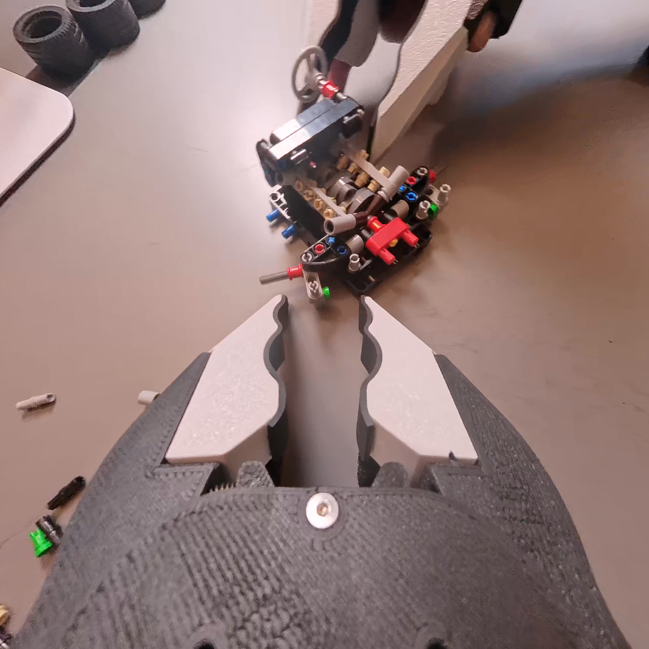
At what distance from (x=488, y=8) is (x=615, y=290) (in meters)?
0.158

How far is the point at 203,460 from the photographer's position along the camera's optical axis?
0.062 meters

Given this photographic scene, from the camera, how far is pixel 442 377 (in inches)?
3.33

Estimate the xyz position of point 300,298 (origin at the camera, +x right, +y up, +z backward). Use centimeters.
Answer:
(-1.4, 1.5, -15.9)

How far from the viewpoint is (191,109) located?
0.663 ft

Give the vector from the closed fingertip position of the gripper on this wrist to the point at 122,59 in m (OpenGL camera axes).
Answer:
(-0.162, 0.199, -0.067)

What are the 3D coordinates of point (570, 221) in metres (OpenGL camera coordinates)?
(0.149, 0.062, -0.165)

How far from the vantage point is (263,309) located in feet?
0.387

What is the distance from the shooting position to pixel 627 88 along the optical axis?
191mm

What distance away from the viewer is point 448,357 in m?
0.147

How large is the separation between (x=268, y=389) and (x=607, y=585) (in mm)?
170

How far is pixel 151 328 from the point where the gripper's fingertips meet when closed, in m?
0.101

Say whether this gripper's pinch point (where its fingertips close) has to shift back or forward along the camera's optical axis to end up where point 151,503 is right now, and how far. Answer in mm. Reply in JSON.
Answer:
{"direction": "back", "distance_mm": 98}

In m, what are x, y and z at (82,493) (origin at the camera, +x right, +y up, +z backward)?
(-0.120, -0.084, -0.135)

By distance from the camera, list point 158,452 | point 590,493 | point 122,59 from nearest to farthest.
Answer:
point 158,452 → point 590,493 → point 122,59

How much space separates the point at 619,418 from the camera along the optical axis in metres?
0.134

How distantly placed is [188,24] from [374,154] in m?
0.226

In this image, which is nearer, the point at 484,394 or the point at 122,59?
the point at 484,394

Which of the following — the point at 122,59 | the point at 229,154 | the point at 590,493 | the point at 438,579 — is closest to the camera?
the point at 438,579

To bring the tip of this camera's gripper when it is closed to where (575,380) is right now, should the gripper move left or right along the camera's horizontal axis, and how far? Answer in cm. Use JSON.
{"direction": "right", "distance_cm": 12.9}

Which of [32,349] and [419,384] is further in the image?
[32,349]

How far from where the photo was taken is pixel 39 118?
0.658ft

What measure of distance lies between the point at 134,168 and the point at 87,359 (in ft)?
0.435

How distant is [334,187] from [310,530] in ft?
0.459

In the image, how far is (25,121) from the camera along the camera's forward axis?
0.200 metres

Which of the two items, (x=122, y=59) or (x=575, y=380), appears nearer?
(x=575, y=380)

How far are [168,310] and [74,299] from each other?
59 millimetres
